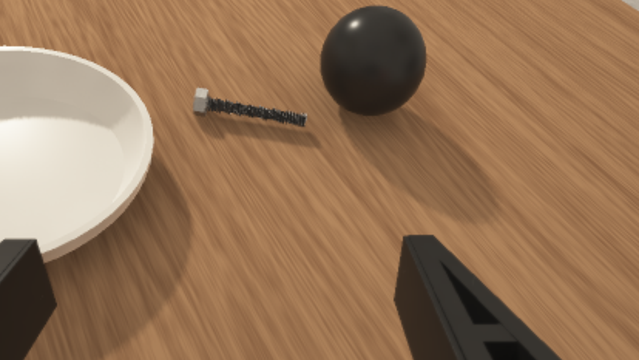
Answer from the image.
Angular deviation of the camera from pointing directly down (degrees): 44
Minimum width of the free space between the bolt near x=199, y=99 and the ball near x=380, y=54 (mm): 14
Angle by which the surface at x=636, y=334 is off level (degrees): 0
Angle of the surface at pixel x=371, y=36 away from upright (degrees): 54
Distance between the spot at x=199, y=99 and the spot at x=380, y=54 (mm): 69
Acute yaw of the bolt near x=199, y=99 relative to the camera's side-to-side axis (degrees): 1
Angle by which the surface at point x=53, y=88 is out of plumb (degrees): 43
